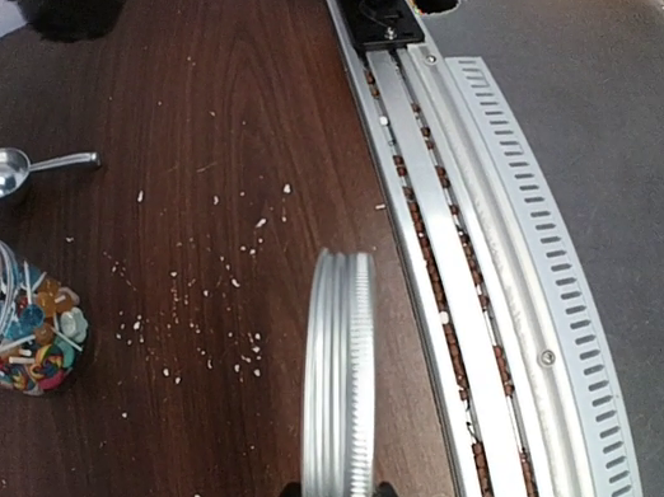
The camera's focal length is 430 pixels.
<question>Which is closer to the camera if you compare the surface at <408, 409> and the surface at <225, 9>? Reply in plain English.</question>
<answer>Pretty sure it's the surface at <408, 409>.</answer>
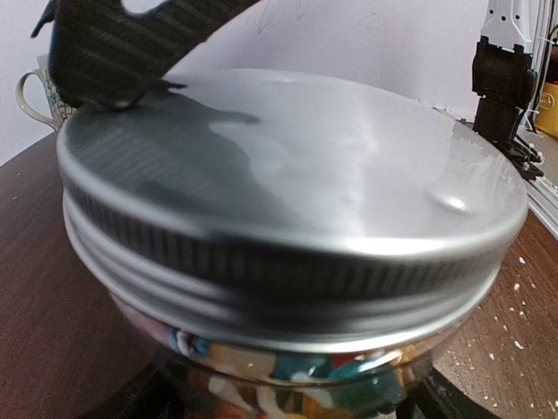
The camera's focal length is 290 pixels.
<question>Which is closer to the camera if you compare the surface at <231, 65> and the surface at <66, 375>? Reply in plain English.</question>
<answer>Pretty sure it's the surface at <66, 375>.</answer>
